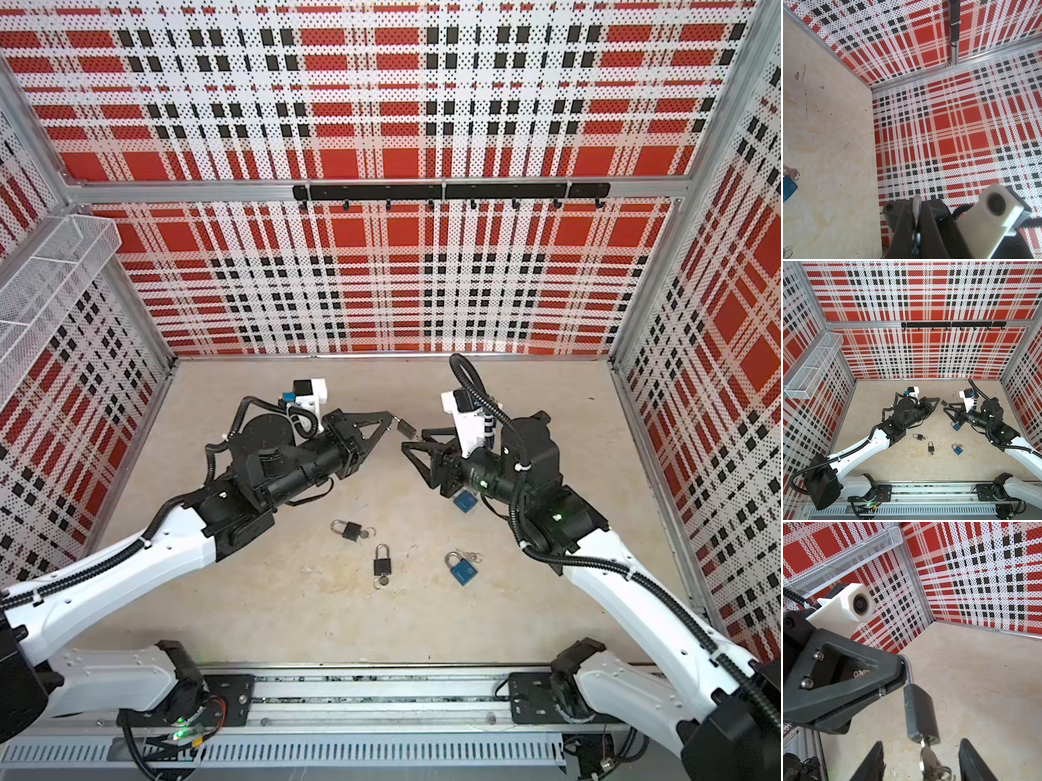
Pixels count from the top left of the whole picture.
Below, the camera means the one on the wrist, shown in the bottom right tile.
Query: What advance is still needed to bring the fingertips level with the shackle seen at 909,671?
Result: 3.2 centimeters
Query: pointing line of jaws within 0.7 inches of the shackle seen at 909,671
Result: no
